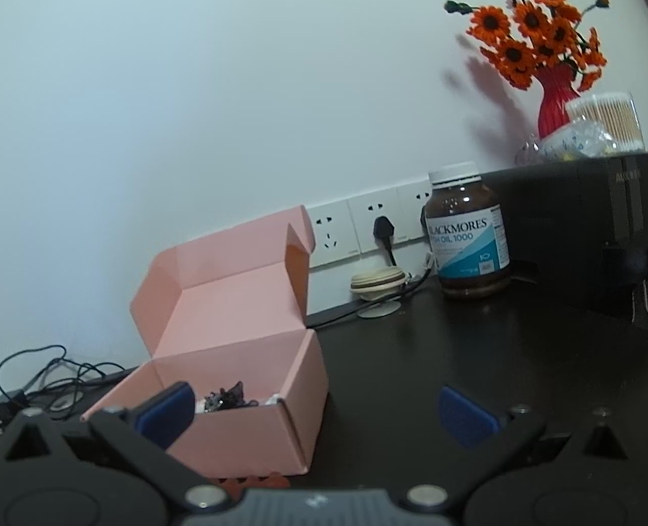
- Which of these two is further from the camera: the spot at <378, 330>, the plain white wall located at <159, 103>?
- the plain white wall located at <159, 103>
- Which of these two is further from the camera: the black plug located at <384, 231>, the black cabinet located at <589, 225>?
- the black plug
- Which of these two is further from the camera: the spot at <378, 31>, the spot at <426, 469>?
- the spot at <378, 31>
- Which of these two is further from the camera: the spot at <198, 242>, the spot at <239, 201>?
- the spot at <239, 201>
